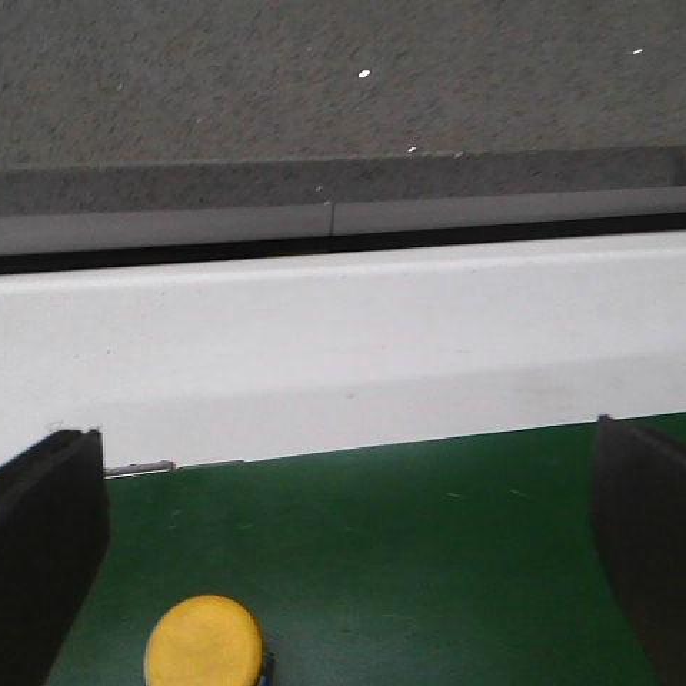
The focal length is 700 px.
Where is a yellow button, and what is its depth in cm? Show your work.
Position in the image: (206, 642)
Endpoints: (149, 640), (260, 640)
Size in the image = 260 - 149 = 111 px
Real size ~ 3.7 cm
Distance = focal length * real size / size in the image = 700 * 3.7 / 111 = 23.3 cm
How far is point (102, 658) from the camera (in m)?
0.296
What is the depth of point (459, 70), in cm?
48.5
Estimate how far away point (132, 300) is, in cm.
47.9
